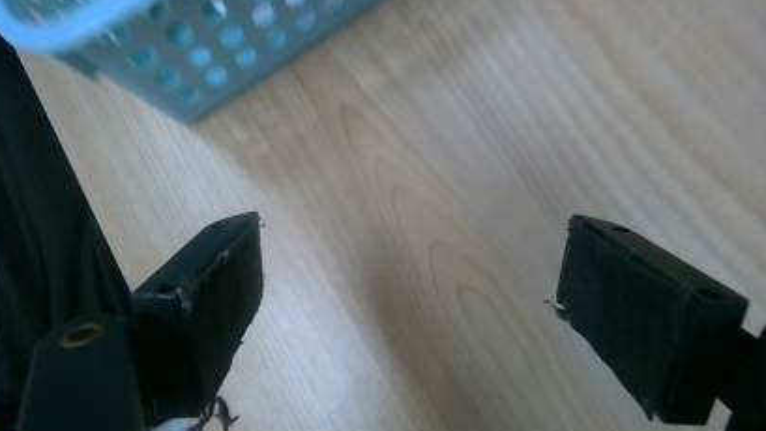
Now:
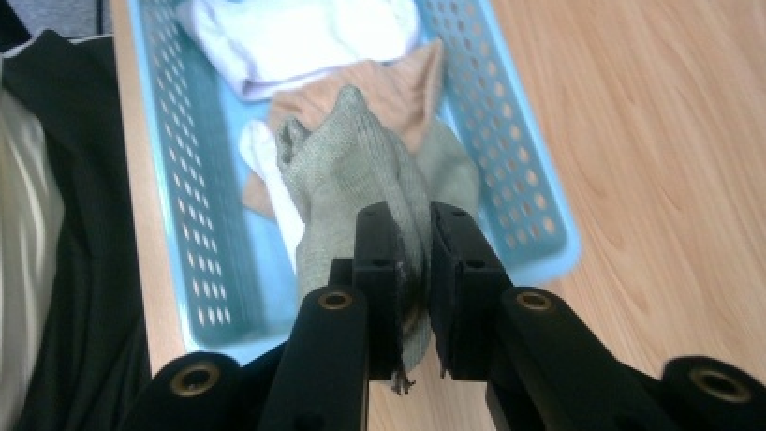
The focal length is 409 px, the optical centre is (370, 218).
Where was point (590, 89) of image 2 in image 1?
out of view
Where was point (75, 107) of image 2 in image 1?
out of view
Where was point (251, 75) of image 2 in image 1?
out of view
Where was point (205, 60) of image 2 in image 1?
out of view
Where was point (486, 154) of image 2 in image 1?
out of view
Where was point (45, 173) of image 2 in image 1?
out of view
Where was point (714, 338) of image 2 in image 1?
out of view
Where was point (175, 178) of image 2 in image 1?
out of view
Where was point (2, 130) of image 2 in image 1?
out of view
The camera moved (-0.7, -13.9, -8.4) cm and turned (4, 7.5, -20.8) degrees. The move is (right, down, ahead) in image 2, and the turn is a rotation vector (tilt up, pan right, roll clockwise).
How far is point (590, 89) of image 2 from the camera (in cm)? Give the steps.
Same point in image 1: out of view, so can't triangulate
Depth by eye ≈ 34.8 cm
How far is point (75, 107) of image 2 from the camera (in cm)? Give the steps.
Same point in image 1: out of view, so can't triangulate
Depth by eye ≈ 30.5 cm
